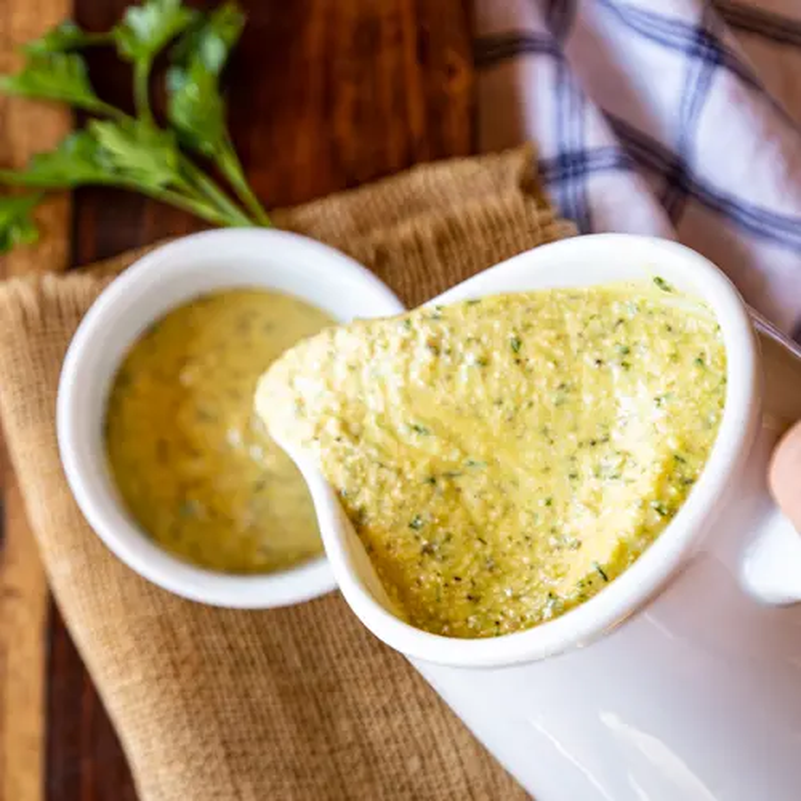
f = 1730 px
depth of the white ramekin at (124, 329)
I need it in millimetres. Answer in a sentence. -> The white ramekin at (124, 329) appears at a camera distance of 421 mm.
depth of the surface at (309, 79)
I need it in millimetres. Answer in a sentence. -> The surface at (309, 79) appears at a camera distance of 463 mm.
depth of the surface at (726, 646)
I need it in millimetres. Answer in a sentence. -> The surface at (726, 646) appears at a camera distance of 313 mm.
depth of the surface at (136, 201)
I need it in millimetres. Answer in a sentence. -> The surface at (136, 201) appears at a camera distance of 458 mm.
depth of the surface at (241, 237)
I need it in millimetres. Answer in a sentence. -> The surface at (241, 237) appears at a camera distance of 421 mm.
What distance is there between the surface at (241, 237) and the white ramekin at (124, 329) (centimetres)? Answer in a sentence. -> The 3D distance between the surface at (241, 237) and the white ramekin at (124, 329) comes to 3.6 cm.
